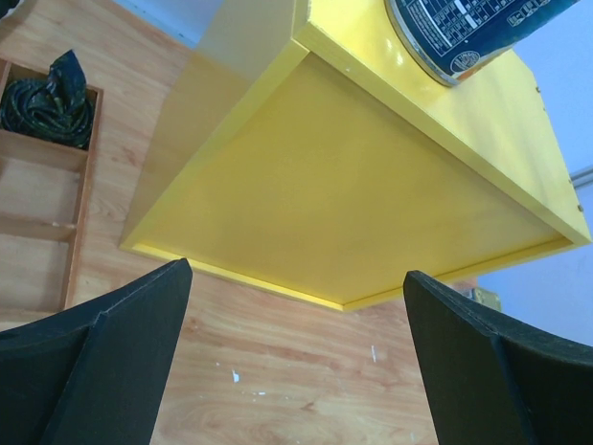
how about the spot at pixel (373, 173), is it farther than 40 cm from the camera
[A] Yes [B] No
B
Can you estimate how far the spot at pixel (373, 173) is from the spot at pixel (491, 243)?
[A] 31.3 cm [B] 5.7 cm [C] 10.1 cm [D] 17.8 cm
D
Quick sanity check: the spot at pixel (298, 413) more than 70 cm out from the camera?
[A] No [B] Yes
A
